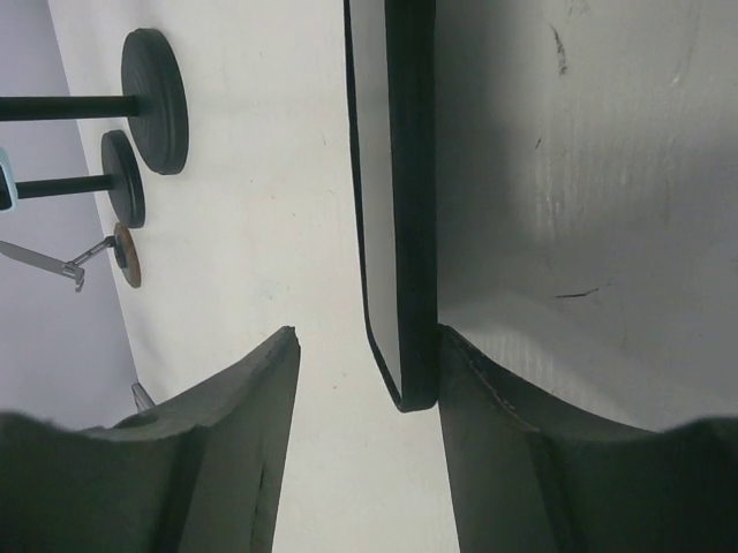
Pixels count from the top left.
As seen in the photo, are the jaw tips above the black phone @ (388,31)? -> No
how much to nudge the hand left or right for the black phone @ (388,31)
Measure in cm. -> Right 0.6 cm
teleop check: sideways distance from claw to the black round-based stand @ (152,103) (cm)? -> Left 16.7 cm
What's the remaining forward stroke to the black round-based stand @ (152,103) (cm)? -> Roughly 24.4 cm
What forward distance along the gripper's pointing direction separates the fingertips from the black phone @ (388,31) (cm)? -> Roughly 3.3 cm
